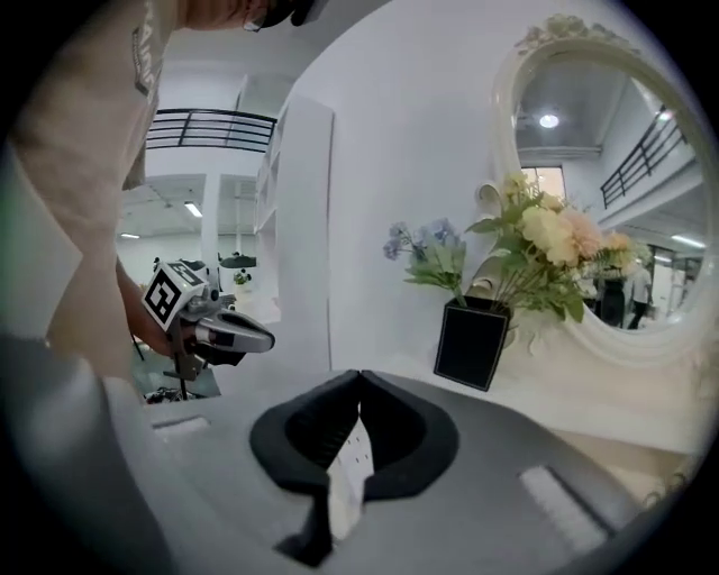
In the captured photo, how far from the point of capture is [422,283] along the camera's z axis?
318 mm

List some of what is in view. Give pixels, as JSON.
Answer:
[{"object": "oval mirror", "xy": [607, 180]}, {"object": "strip", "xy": [349, 454]}]

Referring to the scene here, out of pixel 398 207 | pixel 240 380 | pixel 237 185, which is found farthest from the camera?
pixel 237 185

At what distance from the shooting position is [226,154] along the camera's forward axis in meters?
1.862

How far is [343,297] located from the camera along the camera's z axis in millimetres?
766

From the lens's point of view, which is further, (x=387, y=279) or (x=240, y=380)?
(x=240, y=380)

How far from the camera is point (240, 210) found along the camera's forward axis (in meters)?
2.795

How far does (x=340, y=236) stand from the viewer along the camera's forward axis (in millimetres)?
744

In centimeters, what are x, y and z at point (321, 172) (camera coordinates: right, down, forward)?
(-20.1, -58.9, 77.0)

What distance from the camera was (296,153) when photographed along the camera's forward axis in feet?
2.199

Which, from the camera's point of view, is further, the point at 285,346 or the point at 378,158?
the point at 285,346

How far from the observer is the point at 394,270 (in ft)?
1.692

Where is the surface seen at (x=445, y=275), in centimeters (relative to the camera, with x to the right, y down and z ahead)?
(14.5, -1.8, 27.2)

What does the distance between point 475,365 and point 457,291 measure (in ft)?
0.403

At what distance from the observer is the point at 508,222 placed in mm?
188

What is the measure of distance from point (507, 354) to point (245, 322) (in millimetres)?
460

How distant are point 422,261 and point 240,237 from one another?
370.5 cm

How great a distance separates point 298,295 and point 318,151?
76.2 cm
